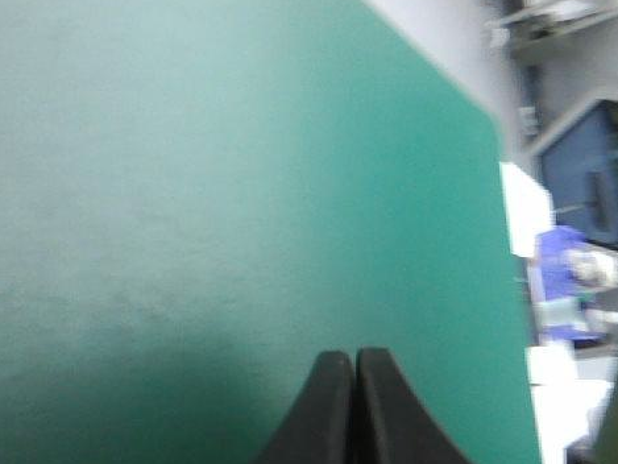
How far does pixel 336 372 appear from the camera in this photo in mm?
106

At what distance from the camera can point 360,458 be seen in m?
0.10

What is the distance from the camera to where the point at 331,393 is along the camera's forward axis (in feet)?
0.32

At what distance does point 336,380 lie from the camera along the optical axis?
103mm
